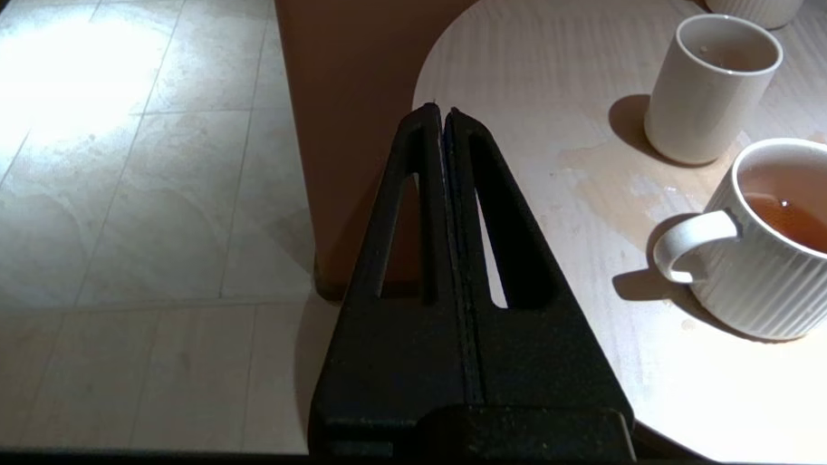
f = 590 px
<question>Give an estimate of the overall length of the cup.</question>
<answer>~118 millimeters</answer>
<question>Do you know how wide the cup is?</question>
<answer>~67 millimeters</answer>
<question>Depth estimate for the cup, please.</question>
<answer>~410 millimeters</answer>
